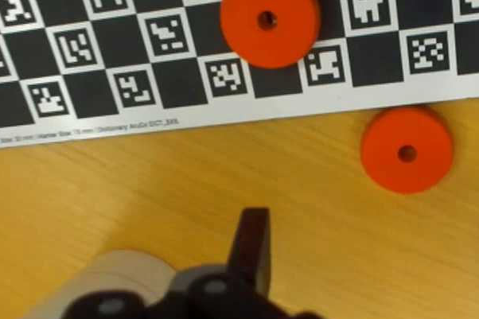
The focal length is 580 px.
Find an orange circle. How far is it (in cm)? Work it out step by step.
Pixel: (268, 5)
Edges: (220, 17), (319, 17)
Size in pixels = 319 - 220 = 99 px
Physical size ≈ 3.7 cm
Depth = focal length · physical size / size in pixels = 580 · 3.7 / 99 = 21.7 cm
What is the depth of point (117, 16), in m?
0.23
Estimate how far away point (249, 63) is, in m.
0.22
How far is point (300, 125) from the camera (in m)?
0.25
